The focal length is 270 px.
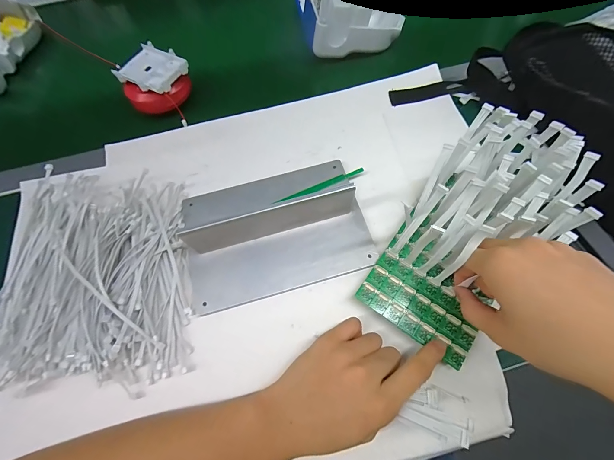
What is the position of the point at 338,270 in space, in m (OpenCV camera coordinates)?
(0.034, 0.044, 0.293)

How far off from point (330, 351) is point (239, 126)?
286mm

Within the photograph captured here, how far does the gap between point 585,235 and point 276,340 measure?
0.34 meters

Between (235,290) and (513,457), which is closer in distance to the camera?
(235,290)

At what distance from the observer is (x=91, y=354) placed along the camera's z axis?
0.835ft

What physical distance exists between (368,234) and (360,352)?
0.417 feet

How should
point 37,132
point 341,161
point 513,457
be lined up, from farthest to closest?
point 513,457 → point 37,132 → point 341,161

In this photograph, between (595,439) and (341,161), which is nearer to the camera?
(341,161)

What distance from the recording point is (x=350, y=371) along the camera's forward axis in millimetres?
215

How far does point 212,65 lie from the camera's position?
2.635 feet

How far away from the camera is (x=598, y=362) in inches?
5.94

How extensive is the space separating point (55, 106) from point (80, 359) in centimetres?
57.5

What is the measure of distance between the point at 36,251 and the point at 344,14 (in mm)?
479

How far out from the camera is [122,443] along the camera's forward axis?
21.8 centimetres

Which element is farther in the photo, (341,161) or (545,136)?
(341,161)

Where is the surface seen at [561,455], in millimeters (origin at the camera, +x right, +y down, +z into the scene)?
(584, 517, 623)

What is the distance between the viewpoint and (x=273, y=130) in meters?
0.36

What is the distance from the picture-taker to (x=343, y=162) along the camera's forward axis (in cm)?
34.8

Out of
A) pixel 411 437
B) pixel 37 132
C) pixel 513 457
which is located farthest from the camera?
pixel 513 457

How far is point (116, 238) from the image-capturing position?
0.959ft

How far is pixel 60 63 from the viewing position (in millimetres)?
536

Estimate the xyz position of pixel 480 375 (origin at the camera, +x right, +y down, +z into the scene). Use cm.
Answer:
(16.2, 13.7, 25.5)

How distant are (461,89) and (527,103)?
8.4 cm
